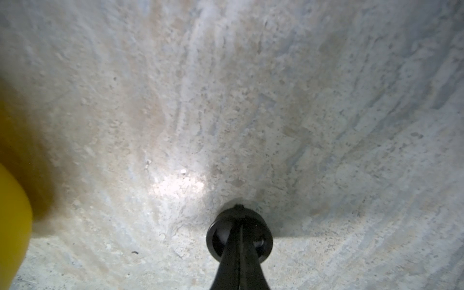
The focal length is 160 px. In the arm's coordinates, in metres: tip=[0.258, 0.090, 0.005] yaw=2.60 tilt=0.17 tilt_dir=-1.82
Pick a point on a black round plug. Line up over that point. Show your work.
Black round plug: at (215, 238)
Where the gripper would land: (237, 231)
Offset right in the picture ≈ -0.012 m
Offset up in the picture ≈ -0.001 m
Picture right, in the arm's axes = (cos(yaw), sin(yaw)) = (cos(2.60), sin(2.60)) = (-0.857, 0.516)
Picture up, in the arm's axes = (-sin(yaw), cos(yaw)) = (-0.516, -0.857)
Move = offset right × picture right + offset up × picture up = -0.012 × (-0.857, 0.516) + (-0.001) × (-0.516, -0.857) = (0.011, -0.005) m
Target = tip + move = (0.258, 0.090) + (0.011, -0.005) = (0.269, 0.085) m
Distance to move = √(0.011² + (-0.005)²) = 0.012 m
Lined up before moving (within 0.02 m)? 0.012 < 0.02, so yes
